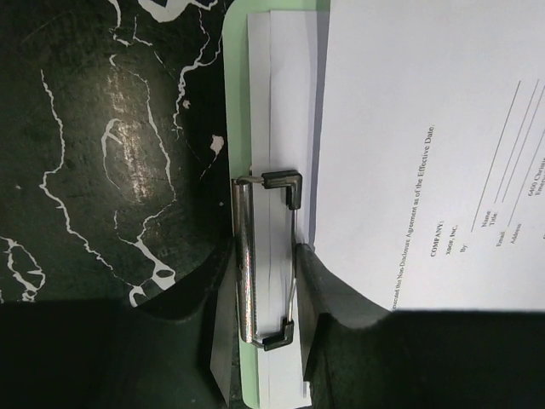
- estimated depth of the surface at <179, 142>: 12.6 cm
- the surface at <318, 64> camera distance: 12.1 cm
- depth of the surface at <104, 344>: 3.2 cm
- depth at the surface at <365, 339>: 4.5 cm
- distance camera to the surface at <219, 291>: 8.9 cm
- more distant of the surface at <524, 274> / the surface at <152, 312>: the surface at <524, 274>
